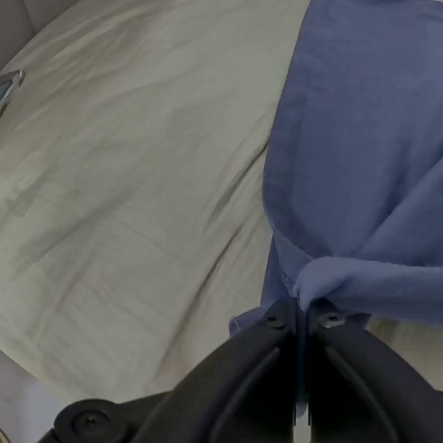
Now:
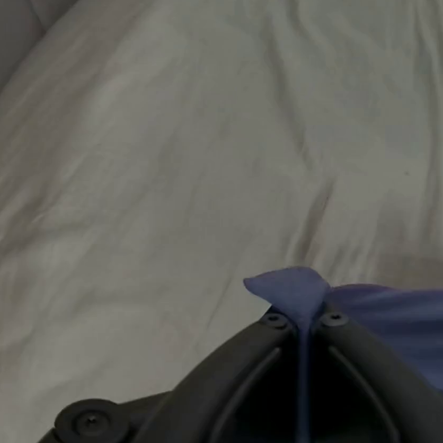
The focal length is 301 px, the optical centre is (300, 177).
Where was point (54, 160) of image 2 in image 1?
[168, 1]
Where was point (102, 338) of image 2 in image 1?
[196, 62]
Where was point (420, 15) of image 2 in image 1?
out of view
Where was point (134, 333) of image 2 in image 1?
[225, 59]
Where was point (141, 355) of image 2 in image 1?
[227, 68]
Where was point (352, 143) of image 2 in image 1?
[372, 10]
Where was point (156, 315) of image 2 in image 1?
[245, 51]
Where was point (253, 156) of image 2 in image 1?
[313, 5]
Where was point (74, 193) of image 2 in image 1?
[186, 10]
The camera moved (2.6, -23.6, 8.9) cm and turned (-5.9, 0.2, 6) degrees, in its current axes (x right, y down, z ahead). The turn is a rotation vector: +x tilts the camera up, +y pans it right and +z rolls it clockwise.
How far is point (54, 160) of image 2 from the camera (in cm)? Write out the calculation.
Match in image 1: (168, 1)
Lens distortion: too large to triangulate
Depth ≈ 22.4 cm
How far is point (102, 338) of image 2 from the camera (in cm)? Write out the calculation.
Match in image 1: (196, 62)
Lens distortion: too large to triangulate
Depth ≈ 16.1 cm
